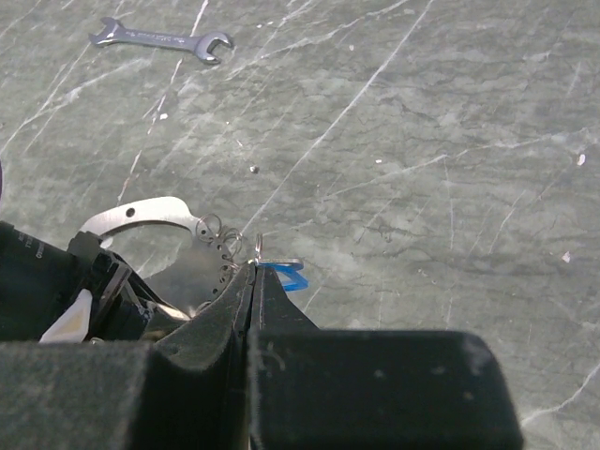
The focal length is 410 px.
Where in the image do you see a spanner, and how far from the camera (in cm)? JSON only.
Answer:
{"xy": [161, 39], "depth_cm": 39.3}

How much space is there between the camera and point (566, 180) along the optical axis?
273 millimetres

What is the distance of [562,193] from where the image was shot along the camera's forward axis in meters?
0.27

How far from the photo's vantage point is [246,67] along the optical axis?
1.189ft

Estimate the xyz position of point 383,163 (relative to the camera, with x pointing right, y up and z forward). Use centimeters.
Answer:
(6.1, 4.6, 30.6)

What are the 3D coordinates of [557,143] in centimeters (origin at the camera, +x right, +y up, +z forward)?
(17.2, 5.4, 28.1)

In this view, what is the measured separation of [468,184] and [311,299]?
0.13 meters

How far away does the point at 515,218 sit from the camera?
0.897 ft

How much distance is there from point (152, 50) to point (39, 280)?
11.68 inches

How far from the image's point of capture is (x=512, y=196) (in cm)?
27.8

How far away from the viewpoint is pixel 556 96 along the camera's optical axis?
290 mm

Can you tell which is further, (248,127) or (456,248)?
(248,127)

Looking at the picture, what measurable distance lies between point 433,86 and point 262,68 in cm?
14.4

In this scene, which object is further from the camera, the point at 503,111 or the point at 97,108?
the point at 97,108

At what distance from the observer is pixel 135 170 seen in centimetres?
35.9

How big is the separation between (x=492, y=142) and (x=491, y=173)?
0.02 m

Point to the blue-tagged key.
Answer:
(287,274)

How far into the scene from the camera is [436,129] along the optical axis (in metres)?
0.30

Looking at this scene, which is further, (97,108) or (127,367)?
(97,108)
